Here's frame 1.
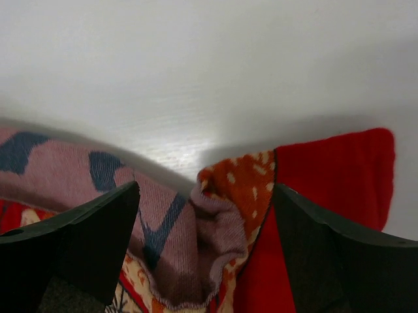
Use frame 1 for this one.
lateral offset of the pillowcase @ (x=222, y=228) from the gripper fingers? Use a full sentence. The left-right offset of the pillowcase @ (x=222, y=228) with respect to the end effector is 0.4 in right.
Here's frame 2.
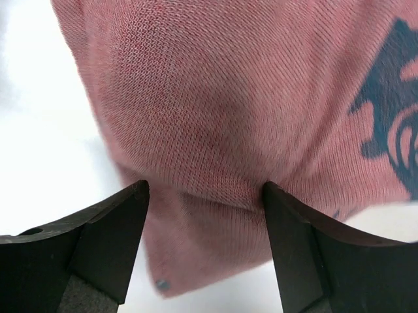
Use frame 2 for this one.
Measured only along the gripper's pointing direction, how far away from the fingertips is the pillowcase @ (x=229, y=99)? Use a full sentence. Counting only the direction the gripper points, the pillowcase @ (x=229, y=99) is ahead of the jaw tips by 0.9 in.
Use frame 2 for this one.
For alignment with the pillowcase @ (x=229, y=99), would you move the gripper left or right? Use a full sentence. To center on the pillowcase @ (x=229, y=99), the arm must translate right.
